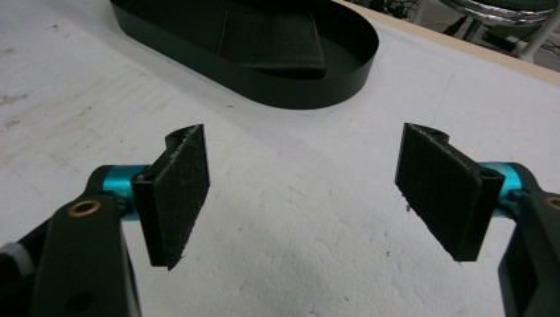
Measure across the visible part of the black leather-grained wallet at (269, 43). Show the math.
True size ≈ 9.4 cm
Endpoints: (220, 43), (320, 45)
Apparent size = sqrt((320 - 220)^2 + (45 - 43)^2) = 100 px
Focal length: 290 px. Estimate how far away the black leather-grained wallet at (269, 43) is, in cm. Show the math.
Depth = focal length * true size / apparent size = 290 * 9.4 / 100 = 27.3 cm
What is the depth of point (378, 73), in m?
0.280
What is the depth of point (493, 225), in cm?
18.1
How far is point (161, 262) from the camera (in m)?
0.078
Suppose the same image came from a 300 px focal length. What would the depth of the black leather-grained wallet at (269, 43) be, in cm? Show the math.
Depth = focal length * true size / apparent size = 300 * 9.4 / 100 = 28.2 cm
